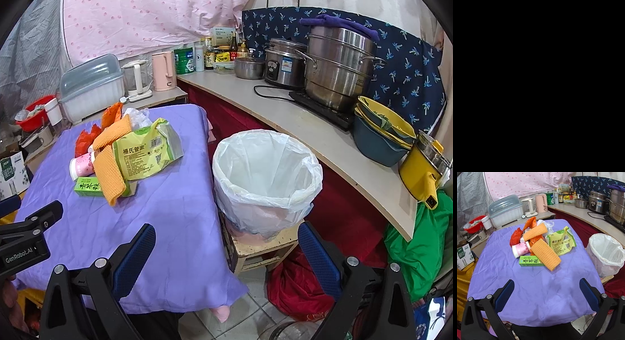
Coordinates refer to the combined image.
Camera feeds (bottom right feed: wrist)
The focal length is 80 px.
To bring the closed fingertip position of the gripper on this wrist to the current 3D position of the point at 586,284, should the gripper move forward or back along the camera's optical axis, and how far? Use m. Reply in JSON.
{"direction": "back", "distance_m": 0.046}

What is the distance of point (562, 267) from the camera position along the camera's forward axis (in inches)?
12.62

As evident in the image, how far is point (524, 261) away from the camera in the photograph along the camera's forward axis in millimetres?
327

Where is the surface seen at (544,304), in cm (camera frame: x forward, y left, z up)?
(23.1, -0.8, -16.3)

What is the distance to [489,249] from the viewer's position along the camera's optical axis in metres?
0.472

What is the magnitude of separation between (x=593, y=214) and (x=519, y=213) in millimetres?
790

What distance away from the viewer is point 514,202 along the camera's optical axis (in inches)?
27.42

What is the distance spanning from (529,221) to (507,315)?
0.477m

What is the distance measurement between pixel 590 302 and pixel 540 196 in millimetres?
1019

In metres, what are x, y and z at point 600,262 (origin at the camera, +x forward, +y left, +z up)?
(0.287, -0.268, -0.029)

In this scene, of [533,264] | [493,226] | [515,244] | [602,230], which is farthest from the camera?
[493,226]

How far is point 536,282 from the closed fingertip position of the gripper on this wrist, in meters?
0.174

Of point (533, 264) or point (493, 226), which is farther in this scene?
point (493, 226)

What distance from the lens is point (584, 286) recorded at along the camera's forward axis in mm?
87

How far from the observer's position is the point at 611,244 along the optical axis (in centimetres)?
36.3

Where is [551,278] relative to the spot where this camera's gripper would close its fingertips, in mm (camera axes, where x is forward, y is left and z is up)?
(164, -30, -50)

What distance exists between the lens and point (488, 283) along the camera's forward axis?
0.303m

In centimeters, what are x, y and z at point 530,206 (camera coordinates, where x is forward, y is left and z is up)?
(74.0, 12.0, 54.1)

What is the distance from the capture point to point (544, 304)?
9.13 inches

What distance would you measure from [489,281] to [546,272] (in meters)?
0.280

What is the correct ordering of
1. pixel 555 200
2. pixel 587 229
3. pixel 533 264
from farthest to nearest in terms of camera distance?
pixel 555 200
pixel 587 229
pixel 533 264

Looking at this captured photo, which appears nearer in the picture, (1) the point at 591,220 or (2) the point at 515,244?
(2) the point at 515,244

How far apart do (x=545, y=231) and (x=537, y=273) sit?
0.214m

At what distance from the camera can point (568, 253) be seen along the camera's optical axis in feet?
1.203

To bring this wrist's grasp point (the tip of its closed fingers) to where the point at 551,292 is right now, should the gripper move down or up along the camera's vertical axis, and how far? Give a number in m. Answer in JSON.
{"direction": "down", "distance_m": 0.093}

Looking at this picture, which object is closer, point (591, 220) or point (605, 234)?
point (605, 234)

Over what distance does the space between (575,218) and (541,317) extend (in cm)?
81.2
